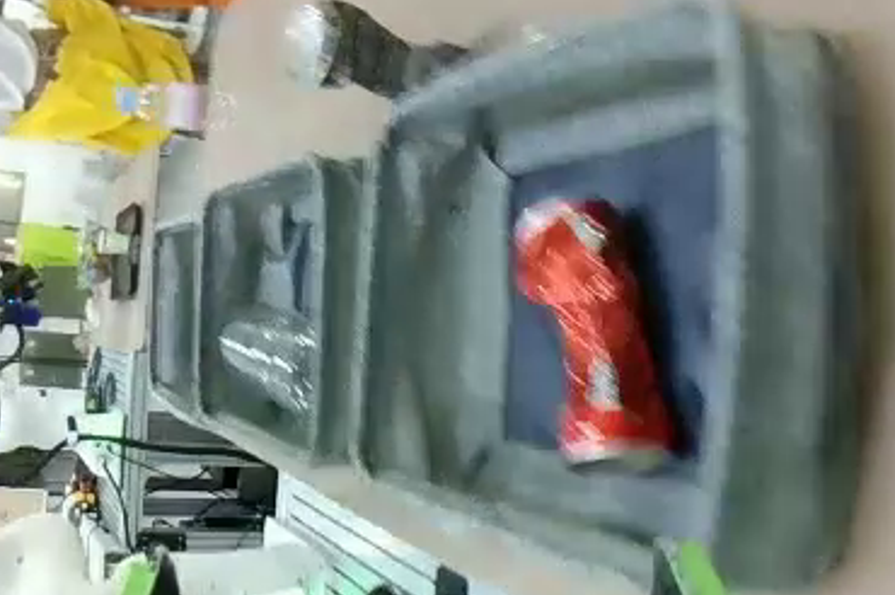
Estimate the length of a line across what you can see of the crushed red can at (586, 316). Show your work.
Actual size: about 12.7 cm
Edges: (557, 200), (622, 460)
Size in the image = sqrt((622 - 557)^2 + (460 - 200)^2) = 268 px
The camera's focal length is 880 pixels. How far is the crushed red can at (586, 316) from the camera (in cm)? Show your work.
Depth = focal length * actual size / size in the image = 880 * 12.7 / 268 = 41.7 cm
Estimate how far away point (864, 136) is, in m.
0.306
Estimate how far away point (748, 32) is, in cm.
27.6
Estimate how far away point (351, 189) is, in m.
0.578
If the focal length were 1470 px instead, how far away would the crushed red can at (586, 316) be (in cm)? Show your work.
Depth = focal length * actual size / size in the image = 1470 * 12.7 / 268 = 69.7 cm
